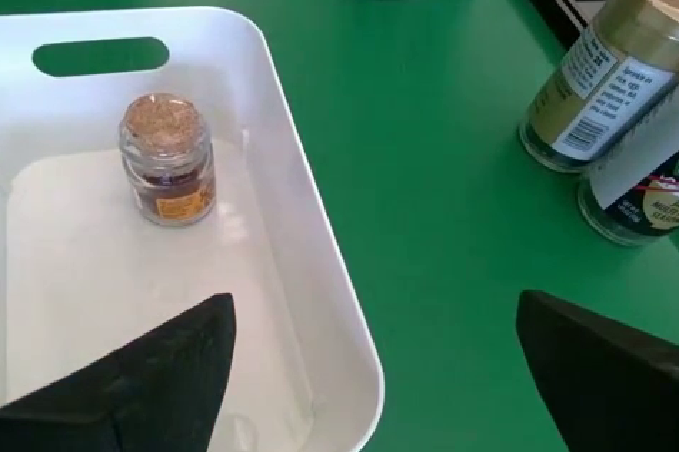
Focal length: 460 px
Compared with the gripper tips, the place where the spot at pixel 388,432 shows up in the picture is lower.
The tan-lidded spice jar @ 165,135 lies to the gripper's left.
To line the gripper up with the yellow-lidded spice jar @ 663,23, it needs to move 0.148 meters to the right.
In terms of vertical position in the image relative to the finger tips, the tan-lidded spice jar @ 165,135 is further up.
